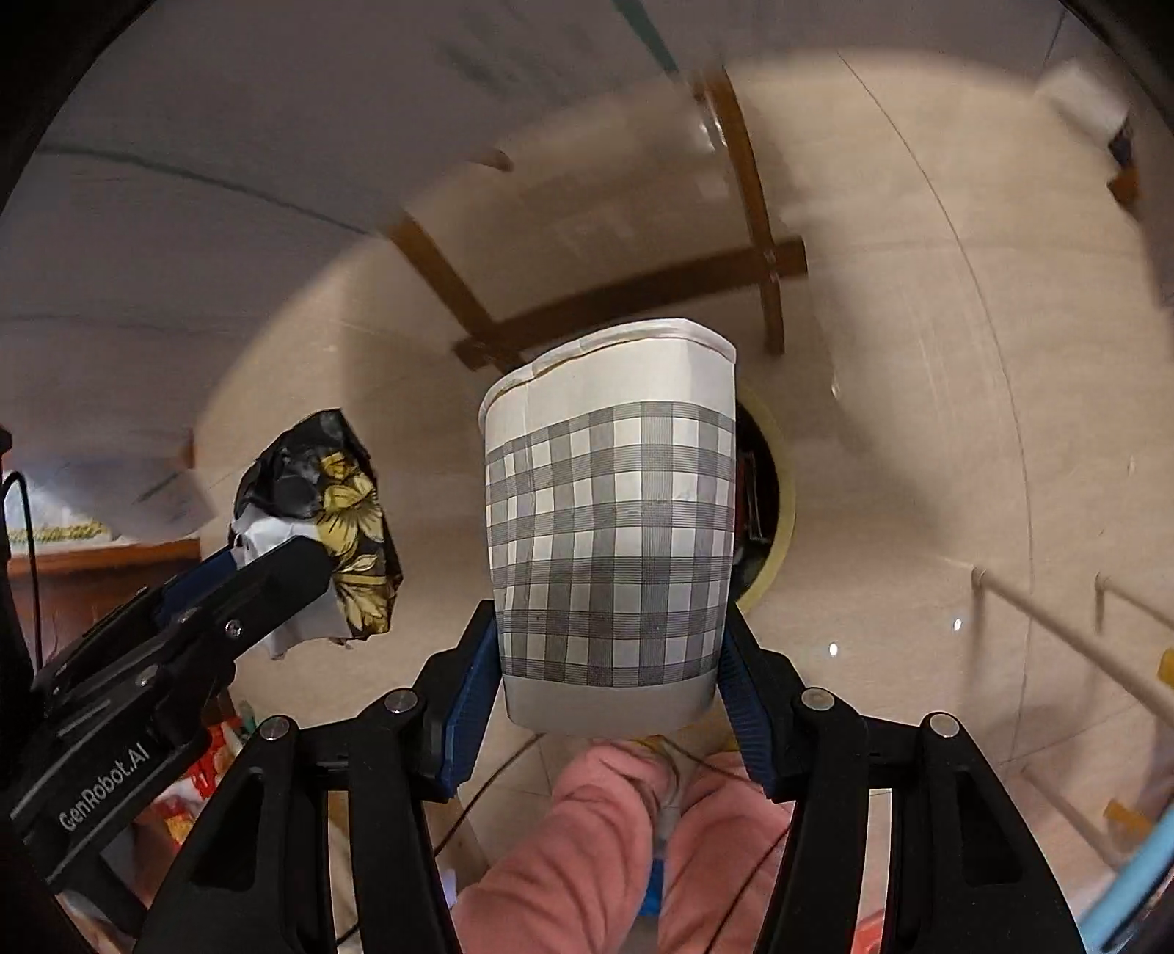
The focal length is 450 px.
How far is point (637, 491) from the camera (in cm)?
8.8
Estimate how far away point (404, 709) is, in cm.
7.3
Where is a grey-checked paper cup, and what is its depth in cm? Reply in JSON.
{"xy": [610, 529], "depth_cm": 8.9}
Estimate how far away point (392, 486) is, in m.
0.813
